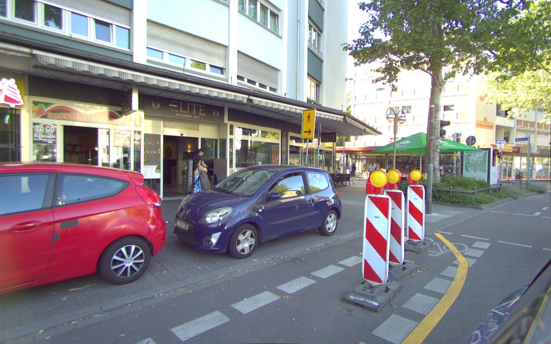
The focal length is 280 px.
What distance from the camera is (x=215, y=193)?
5.06 m

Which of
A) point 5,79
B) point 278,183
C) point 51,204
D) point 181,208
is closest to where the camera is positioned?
point 51,204

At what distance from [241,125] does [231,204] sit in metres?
7.57

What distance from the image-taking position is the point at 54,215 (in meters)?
3.03

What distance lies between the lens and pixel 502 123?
3289 cm

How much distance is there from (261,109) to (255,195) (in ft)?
22.8

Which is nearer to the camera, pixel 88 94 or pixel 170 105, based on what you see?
pixel 88 94

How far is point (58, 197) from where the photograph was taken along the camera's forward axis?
10.2 feet

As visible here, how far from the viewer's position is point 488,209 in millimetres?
9931

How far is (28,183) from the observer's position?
312 centimetres

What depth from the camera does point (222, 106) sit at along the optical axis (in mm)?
11006

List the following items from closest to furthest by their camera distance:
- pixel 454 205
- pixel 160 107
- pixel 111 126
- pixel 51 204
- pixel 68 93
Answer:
pixel 51 204
pixel 68 93
pixel 111 126
pixel 160 107
pixel 454 205

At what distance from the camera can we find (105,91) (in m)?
8.37

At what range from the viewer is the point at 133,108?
24.9ft

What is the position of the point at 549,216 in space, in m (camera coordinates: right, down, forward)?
(8.31, 1.39, 8.53)

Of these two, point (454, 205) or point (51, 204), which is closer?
point (51, 204)

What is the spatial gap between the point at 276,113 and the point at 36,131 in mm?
8158

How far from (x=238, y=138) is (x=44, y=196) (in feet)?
30.4

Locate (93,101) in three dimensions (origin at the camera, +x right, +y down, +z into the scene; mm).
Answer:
(-5115, -1854, 8181)

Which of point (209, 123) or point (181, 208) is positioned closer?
point (181, 208)

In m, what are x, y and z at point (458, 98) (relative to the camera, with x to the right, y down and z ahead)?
(19.53, -7.05, 29.75)

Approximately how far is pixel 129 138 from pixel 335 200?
21.5ft

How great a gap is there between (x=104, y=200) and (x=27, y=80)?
620 cm
